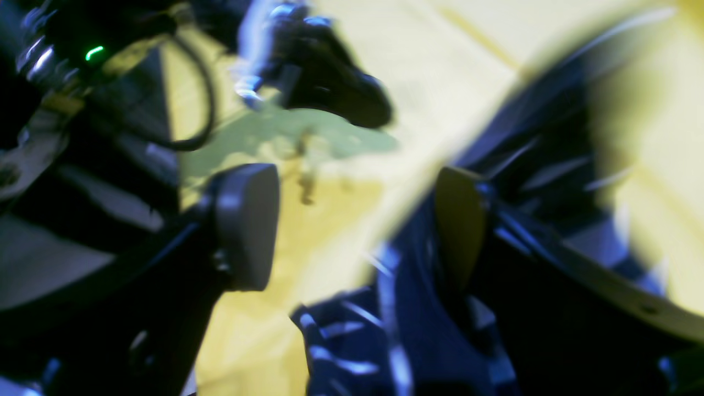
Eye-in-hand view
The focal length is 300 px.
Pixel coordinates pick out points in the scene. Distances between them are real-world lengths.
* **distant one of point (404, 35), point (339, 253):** point (404, 35)
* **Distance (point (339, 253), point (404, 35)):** 286 millimetres
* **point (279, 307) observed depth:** 262 millimetres
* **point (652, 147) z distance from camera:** 243 millimetres
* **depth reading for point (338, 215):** 289 millimetres
